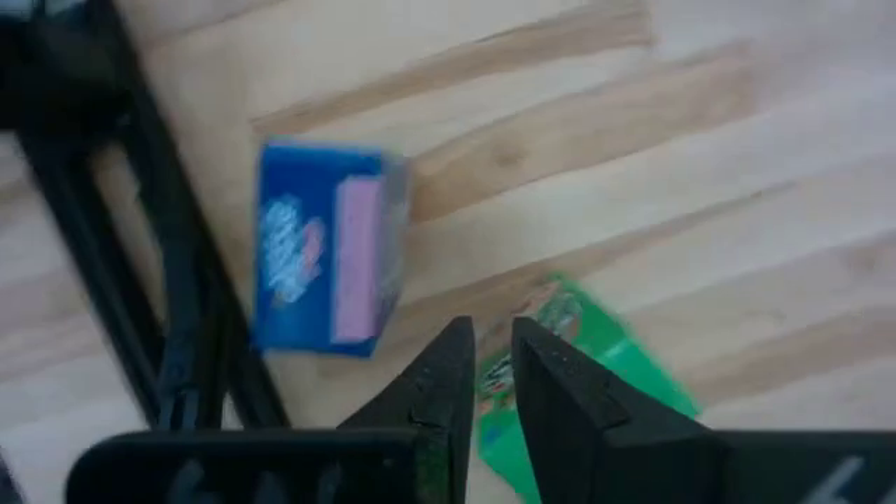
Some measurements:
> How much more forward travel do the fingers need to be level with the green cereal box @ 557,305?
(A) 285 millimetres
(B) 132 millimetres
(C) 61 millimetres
B
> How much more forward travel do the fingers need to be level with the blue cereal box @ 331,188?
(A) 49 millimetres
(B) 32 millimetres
A
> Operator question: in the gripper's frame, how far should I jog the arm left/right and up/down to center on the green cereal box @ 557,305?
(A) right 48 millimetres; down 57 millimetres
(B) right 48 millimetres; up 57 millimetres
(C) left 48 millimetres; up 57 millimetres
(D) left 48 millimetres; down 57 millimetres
A
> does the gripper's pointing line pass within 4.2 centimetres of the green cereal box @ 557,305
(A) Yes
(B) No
B
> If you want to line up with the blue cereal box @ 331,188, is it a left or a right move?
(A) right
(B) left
B
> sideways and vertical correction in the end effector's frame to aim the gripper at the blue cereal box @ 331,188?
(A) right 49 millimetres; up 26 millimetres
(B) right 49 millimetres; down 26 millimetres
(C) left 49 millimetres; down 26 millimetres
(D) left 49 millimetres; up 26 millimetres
D
